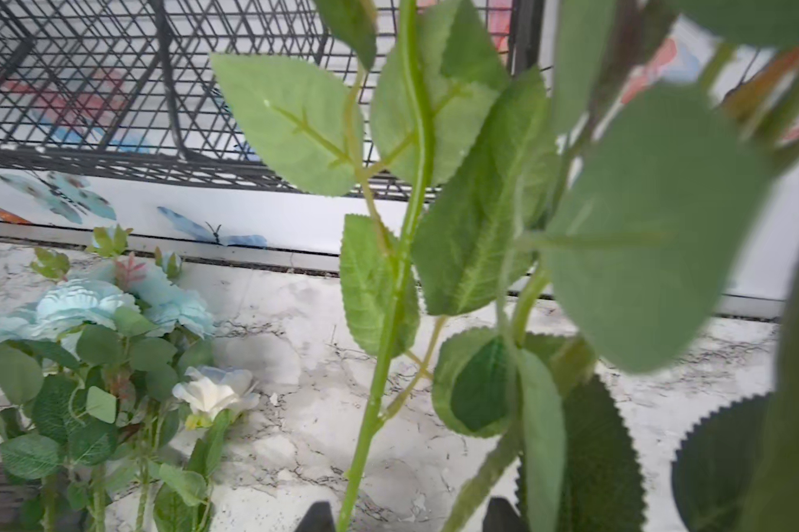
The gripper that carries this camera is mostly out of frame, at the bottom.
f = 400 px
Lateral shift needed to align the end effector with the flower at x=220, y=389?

Should be 6.7 inches to the left.

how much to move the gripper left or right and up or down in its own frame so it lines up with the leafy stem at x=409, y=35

You'd move 0.1 inches to the right and 3.8 inches up.

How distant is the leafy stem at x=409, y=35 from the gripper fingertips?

4.2 inches from the fingertips.

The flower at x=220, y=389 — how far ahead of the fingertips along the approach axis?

9.3 inches in the pointing direction.

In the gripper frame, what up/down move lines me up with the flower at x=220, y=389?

The gripper's vertical error to the flower at x=220, y=389, expressed in its own frame, is 5.9 inches down.

